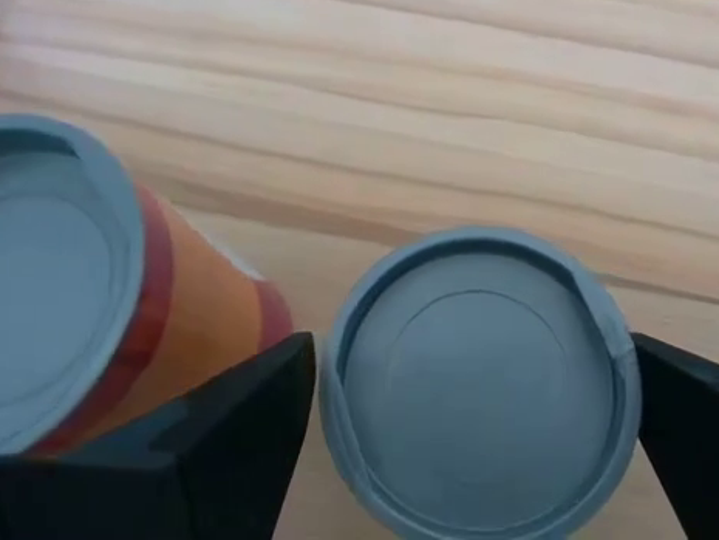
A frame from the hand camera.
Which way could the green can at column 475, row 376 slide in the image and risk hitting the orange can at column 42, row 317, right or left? Left.
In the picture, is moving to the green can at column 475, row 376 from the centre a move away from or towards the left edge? Away from.
